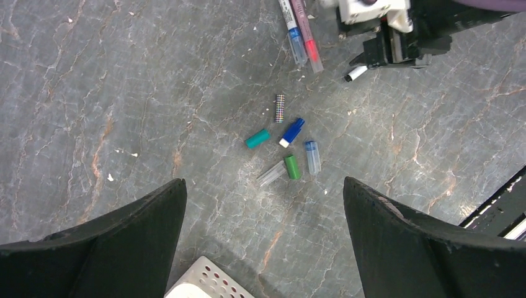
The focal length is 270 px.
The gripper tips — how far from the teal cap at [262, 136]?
19.3 cm
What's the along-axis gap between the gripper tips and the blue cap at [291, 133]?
14.7 cm
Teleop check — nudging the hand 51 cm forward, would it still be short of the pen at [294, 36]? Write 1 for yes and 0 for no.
0
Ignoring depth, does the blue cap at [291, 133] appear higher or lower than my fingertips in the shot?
Higher
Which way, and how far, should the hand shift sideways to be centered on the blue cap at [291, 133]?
Right 3.3 cm
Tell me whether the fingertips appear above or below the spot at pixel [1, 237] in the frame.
Above
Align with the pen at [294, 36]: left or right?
Right
